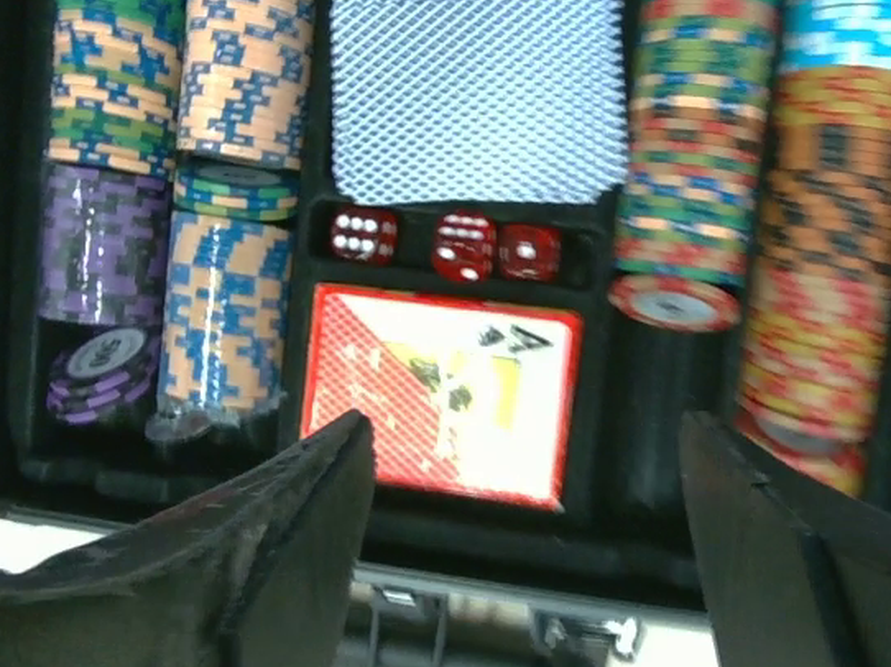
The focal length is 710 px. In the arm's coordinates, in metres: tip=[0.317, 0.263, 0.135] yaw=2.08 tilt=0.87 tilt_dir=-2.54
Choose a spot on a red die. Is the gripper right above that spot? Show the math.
Red die: at (464, 239)
Going straight down, the gripper lands at: (562, 387)
Offset right in the picture ~ -0.033 m
Offset up in the picture ~ 0.049 m
Picture right, in the arm's axes = (cos(yaw), sin(yaw)) = (cos(2.08), sin(2.08)) = (-0.487, 0.873)
Picture up, in the arm's axes = (-sin(yaw), cos(yaw)) = (-0.873, -0.487)
Move = offset right * picture right + offset up * picture up = -0.033 * (-0.487, 0.873) + 0.049 * (-0.873, -0.487) = (-0.027, -0.053) m
Goal = tip + move = (0.317, 0.263) + (-0.027, -0.053) = (0.290, 0.210) m
Distance to move = sqrt((-0.027)**2 + (-0.053)**2) = 0.059 m
Lined up (within 0.02 m)? 0.059 >= 0.02, so no
